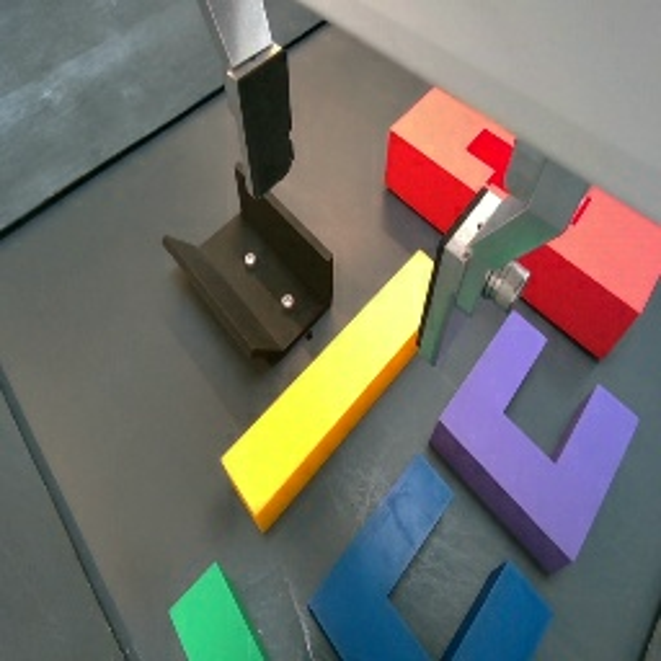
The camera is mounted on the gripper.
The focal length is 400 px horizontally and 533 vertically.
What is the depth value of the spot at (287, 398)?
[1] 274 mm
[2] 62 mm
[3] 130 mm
1
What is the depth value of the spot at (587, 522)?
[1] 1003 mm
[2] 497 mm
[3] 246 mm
3
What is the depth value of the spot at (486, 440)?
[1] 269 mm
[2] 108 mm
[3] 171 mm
1
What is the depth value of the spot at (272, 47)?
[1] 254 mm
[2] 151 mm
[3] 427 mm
2
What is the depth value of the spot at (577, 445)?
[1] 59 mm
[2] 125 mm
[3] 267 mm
3
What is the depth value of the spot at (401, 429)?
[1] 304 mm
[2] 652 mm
1
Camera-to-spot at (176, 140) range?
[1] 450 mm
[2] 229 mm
1
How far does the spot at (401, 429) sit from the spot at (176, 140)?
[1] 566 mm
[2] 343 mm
2
